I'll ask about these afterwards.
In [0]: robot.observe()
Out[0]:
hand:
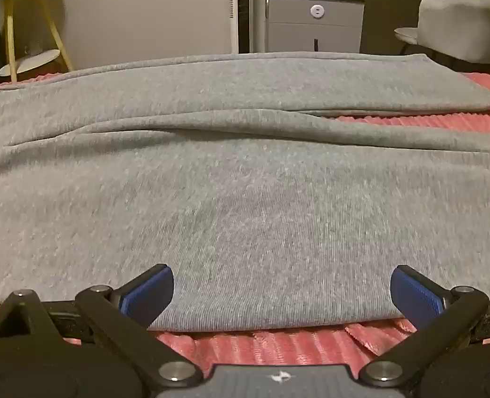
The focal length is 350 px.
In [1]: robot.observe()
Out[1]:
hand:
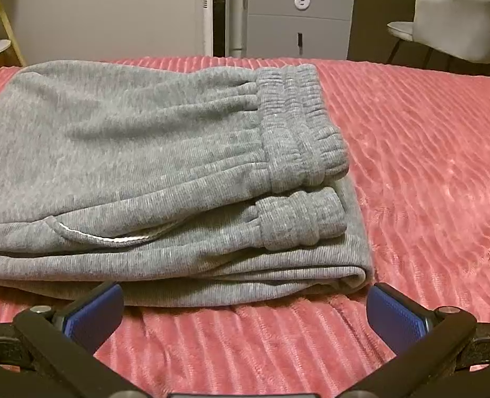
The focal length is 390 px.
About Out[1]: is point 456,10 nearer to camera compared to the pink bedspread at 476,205 Nope.
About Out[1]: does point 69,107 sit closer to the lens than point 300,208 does Nope.
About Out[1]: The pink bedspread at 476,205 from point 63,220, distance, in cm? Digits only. 30.3
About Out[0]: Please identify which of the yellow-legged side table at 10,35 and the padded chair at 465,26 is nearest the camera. padded chair
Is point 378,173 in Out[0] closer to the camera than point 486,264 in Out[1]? Nope.
